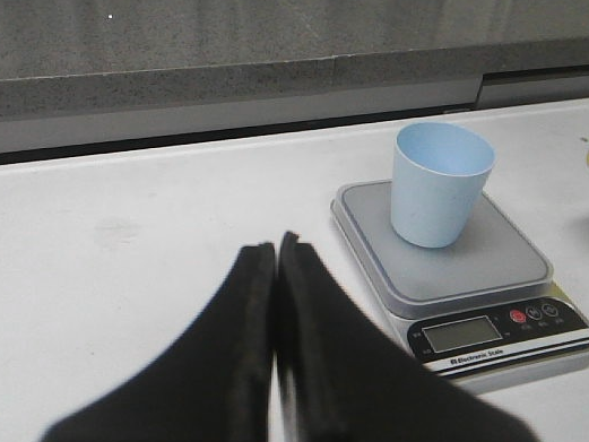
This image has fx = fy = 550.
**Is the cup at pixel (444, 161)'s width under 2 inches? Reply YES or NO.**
NO

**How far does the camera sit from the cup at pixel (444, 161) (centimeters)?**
45.6 centimeters or so.

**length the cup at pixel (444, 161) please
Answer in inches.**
About 3.9 inches.

